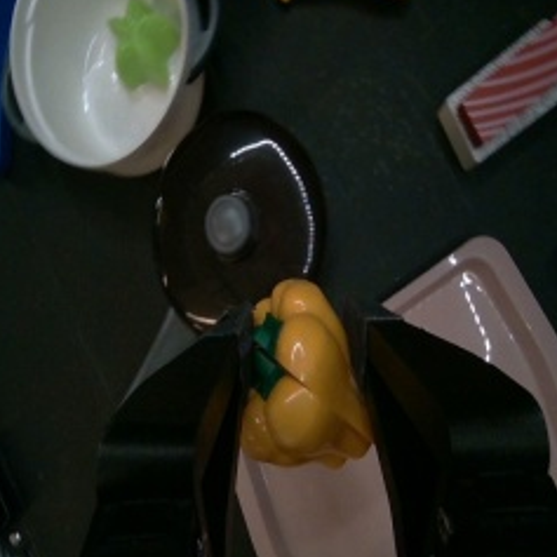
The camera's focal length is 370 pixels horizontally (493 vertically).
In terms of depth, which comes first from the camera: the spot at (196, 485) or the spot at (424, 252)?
The spot at (196, 485) is the nearer one.
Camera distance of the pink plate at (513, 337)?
I'd estimate 25.9 cm.
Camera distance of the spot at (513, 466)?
Somewhere near 7.1 cm.
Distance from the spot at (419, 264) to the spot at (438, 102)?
About 9.3 cm, straight-line.
